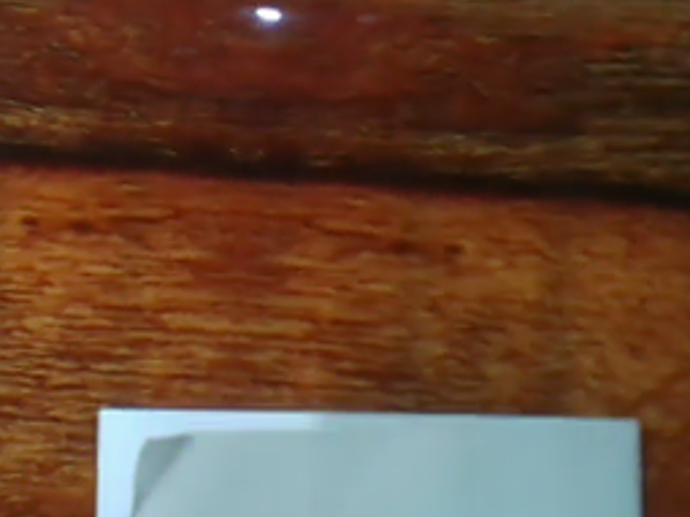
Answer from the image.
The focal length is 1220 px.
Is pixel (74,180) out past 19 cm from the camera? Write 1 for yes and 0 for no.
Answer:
1
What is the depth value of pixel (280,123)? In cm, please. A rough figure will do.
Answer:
34 cm
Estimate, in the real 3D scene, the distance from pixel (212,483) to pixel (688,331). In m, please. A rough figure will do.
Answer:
0.14 m
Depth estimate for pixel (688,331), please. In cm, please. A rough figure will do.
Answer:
35 cm
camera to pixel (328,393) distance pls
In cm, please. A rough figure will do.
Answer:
34 cm
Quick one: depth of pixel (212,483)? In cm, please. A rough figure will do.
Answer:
34 cm
